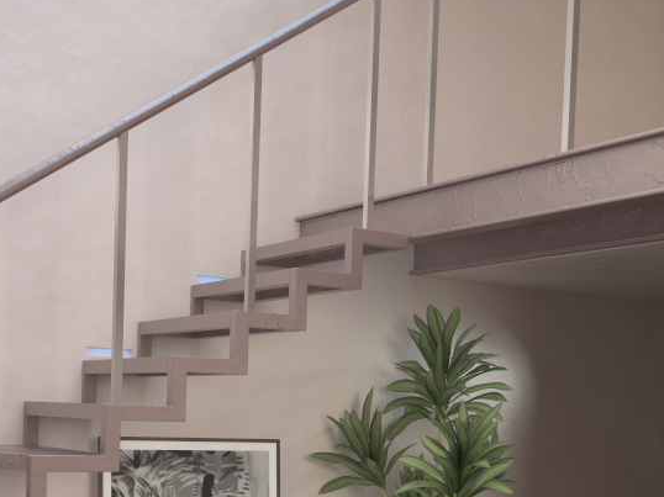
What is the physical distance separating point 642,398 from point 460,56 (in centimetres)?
229

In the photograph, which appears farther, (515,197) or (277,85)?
(277,85)

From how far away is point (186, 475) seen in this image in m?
4.90

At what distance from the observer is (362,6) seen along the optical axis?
19.1 feet

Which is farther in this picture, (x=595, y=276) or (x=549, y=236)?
(x=595, y=276)

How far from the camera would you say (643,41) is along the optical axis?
6933 millimetres

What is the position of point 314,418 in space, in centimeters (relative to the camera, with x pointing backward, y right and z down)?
(-543, -9, 83)

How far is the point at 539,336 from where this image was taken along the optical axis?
6.29 meters

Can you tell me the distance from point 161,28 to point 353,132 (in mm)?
1079

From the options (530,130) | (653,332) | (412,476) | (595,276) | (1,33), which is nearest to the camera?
(1,33)

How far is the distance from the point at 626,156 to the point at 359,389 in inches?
86.8

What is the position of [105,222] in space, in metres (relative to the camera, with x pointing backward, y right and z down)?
(-4.96, -0.98, -0.11)

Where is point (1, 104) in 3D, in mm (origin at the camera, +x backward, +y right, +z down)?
(-4769, -1357, -577)

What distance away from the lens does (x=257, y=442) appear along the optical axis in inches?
201

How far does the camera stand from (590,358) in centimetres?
650

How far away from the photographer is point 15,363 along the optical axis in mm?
4659

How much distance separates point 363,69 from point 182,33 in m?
0.99

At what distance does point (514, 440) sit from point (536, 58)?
6.85ft

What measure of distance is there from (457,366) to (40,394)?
2.03 m

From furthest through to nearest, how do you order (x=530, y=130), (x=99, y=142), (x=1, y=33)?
(x=530, y=130) > (x=1, y=33) > (x=99, y=142)

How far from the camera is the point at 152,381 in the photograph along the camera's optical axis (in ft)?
16.4

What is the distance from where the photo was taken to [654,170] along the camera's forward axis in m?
3.69

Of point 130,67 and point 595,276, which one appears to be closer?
point 130,67
